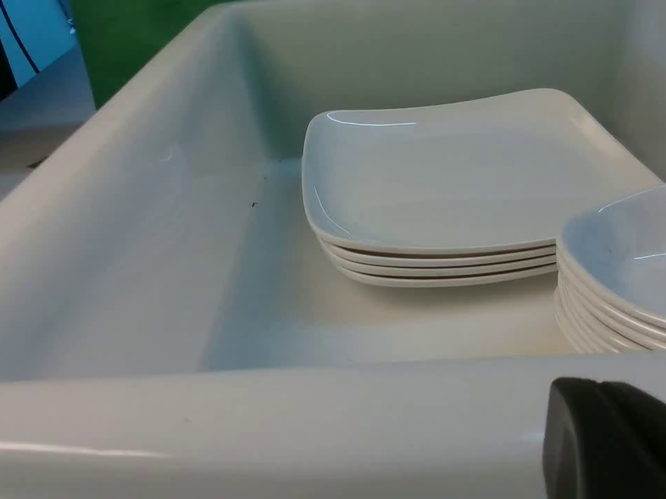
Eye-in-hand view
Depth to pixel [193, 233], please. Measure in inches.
15.1 in.
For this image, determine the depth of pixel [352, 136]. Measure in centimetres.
49.7 cm.
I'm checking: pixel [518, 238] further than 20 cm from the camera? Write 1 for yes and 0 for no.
1
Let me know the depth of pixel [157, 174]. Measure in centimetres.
34.6 cm.
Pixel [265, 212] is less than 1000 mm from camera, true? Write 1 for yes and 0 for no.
1
